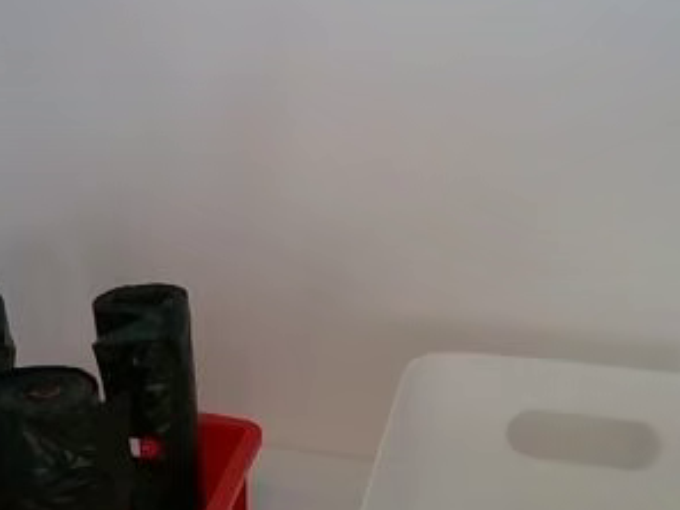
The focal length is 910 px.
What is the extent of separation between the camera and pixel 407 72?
0.527 meters

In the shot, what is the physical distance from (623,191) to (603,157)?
2.3 cm

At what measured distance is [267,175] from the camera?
56.2 centimetres

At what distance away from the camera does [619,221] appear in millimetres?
532

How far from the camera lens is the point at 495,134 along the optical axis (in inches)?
20.83

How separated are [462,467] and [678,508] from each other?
0.372 ft

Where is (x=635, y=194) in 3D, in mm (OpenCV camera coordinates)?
(162, -33, 525)

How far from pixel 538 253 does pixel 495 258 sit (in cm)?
2.5

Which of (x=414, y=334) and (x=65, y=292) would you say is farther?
(x=65, y=292)

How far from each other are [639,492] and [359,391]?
7.17 inches

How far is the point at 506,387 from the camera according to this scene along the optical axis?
500 mm

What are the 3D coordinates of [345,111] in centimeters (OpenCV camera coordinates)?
(0.2, -8.4, 54.1)

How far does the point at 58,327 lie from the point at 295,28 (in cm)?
26.8

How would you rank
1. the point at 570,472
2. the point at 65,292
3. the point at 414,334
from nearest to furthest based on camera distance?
the point at 570,472, the point at 414,334, the point at 65,292

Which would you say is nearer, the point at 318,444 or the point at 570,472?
the point at 570,472

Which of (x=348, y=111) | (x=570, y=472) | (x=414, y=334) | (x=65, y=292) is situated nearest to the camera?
(x=570, y=472)

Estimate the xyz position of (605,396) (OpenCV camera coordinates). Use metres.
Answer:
(0.139, 0.075, 0.493)

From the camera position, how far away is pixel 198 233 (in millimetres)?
583

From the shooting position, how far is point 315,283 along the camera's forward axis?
579 mm

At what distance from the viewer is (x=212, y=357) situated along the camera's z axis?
2.002 feet

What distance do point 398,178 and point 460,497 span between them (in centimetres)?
18.8

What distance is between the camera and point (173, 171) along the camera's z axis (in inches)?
22.53

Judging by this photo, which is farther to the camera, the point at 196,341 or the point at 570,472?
the point at 196,341
